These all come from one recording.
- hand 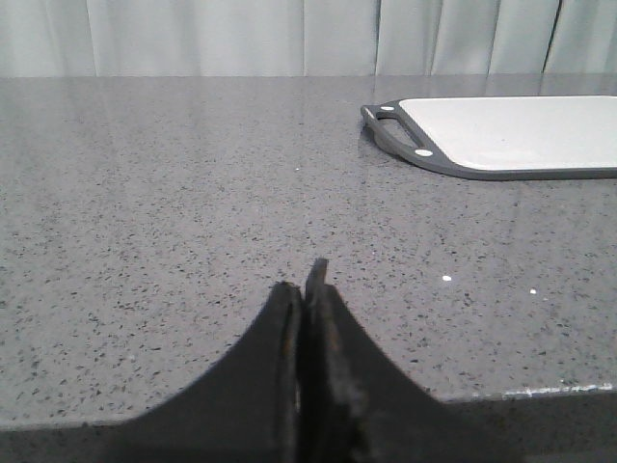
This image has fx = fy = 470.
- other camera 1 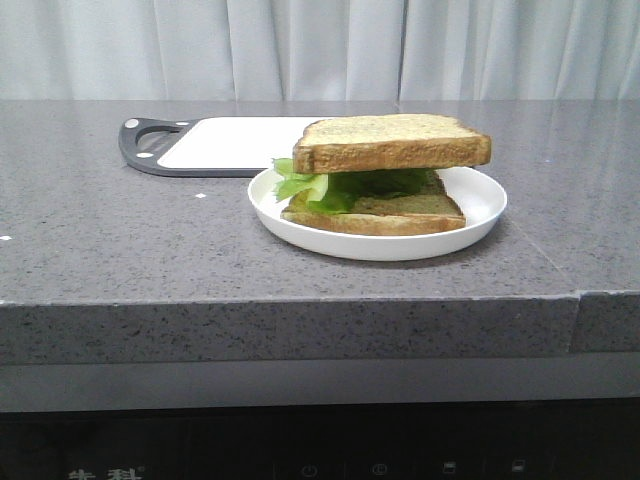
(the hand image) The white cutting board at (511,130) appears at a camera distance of 47.6 centimeters.
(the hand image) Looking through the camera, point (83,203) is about 33.8 centimeters away.
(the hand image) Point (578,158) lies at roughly 40.4 centimeters from the camera.
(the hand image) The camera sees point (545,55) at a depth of 77.0 centimeters.
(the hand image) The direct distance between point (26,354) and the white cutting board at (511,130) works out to 44.5 centimeters.
